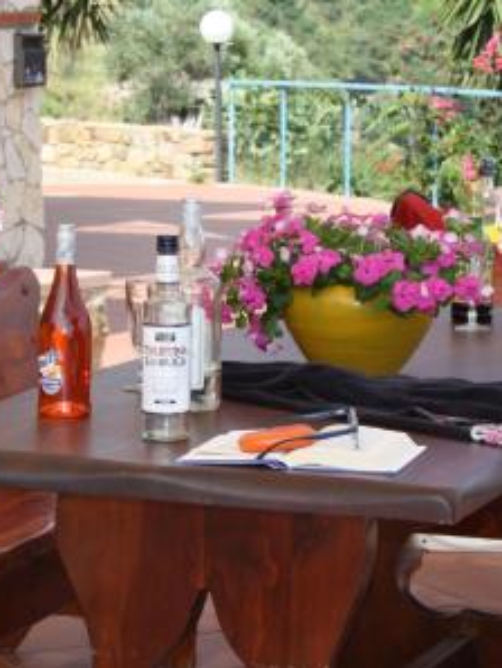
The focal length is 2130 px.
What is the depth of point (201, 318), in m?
3.127
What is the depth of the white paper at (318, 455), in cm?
277.7
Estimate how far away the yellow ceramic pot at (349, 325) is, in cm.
336.1
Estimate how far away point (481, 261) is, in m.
3.990
